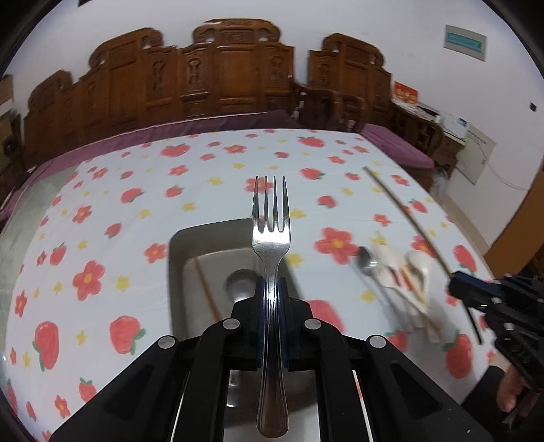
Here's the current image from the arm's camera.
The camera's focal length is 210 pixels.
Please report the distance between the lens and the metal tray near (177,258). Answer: 0.230 m
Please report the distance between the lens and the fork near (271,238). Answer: 0.140 m
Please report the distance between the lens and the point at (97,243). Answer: 0.261 m
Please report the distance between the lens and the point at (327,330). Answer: 0.074 m
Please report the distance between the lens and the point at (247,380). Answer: 0.167 m
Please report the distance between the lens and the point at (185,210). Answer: 0.327 m
